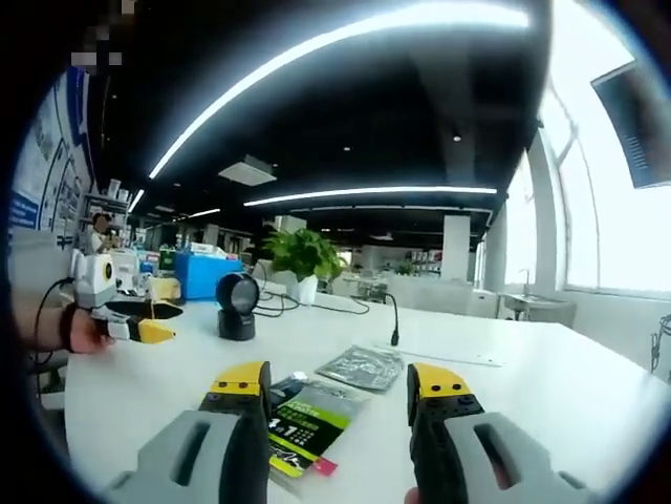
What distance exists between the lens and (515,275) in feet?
8.642

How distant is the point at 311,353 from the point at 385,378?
0.149 meters

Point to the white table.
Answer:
[545,387]

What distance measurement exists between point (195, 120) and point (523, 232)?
4.693m

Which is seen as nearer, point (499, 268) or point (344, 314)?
point (344, 314)

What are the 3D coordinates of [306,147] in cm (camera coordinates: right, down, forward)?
(-64.8, -173.2, 309.1)

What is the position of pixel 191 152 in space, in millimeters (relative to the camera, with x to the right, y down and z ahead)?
(-2911, -1979, 2999)

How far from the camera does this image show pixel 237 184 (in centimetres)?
434.7

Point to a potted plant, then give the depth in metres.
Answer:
[302,256], 0.874 metres

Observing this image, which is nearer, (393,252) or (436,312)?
(436,312)

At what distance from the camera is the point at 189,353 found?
270 millimetres

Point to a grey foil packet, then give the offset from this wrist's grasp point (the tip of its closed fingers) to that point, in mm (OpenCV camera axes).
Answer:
(362, 368), offset (11, 124, 211)

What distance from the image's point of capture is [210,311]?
0.529 m

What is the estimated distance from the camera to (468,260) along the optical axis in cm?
465.4

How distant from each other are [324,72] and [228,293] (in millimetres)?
2324

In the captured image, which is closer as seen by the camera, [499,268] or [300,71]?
[300,71]

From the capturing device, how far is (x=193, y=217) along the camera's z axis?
17.133ft

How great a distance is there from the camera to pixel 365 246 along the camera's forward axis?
5.325m

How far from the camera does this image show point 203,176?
12.985ft

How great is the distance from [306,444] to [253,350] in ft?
0.843
